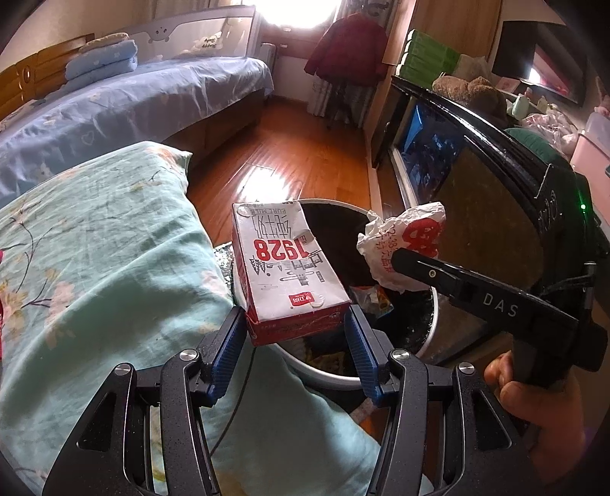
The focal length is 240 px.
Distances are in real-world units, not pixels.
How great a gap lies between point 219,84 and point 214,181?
46.4cm

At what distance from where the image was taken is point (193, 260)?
16.3cm

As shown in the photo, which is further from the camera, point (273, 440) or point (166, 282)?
point (166, 282)

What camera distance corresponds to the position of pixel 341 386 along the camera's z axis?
142 mm

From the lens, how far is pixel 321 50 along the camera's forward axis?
1440 millimetres

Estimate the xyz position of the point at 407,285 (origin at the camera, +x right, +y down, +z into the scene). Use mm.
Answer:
(90, 27, 170)

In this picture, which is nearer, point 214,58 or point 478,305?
point 478,305

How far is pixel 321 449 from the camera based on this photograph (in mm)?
95

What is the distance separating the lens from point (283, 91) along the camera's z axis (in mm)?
2086

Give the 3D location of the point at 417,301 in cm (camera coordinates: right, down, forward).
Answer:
(13.4, 5.5, 22.5)

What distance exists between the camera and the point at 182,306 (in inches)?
5.33

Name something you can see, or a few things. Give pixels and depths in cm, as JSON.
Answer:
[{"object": "milk carton", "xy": [284, 271], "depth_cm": 11.9}, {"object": "quilt", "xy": [95, 267], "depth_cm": 13.9}]

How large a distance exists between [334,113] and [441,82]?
1.484 metres

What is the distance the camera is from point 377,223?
0.578 ft

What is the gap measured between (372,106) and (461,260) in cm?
177.0

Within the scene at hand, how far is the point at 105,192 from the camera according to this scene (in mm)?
191

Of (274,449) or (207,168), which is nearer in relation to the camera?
(274,449)

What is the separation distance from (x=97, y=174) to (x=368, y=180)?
1358 millimetres
